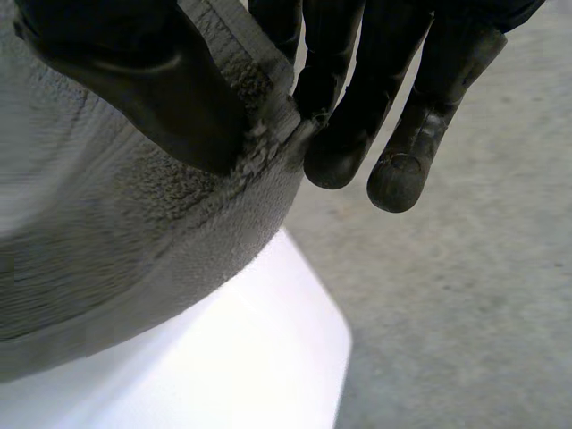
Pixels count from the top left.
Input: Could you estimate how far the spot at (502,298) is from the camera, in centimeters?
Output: 62.9 cm.
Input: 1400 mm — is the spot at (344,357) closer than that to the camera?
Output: Yes.
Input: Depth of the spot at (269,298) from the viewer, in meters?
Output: 0.537 m.
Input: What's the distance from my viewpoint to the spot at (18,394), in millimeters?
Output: 229 mm.
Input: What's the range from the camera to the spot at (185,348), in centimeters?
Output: 35.7 cm.
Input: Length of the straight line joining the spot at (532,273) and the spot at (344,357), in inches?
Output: 14.2 in.
